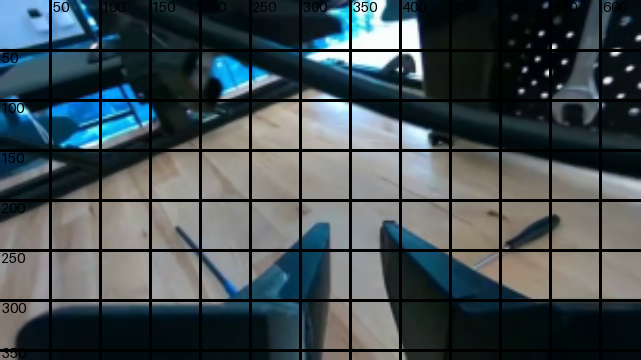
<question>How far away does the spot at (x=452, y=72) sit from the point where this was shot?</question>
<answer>About 32.0cm</answer>
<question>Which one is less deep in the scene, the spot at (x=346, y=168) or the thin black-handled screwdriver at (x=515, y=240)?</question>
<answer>The thin black-handled screwdriver at (x=515, y=240)</answer>
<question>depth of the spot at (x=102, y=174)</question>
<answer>About 51.9cm</answer>
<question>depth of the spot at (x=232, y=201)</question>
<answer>About 40.0cm</answer>
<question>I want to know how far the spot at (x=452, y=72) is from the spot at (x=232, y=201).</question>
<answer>About 28.7cm</answer>
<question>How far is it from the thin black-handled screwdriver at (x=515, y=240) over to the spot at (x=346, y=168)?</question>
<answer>About 20.6cm</answer>
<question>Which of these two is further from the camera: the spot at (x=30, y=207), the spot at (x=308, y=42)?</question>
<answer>The spot at (x=30, y=207)</answer>
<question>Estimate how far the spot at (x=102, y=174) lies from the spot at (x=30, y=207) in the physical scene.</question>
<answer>About 10.3cm</answer>
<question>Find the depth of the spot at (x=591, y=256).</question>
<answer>About 24.6cm</answer>
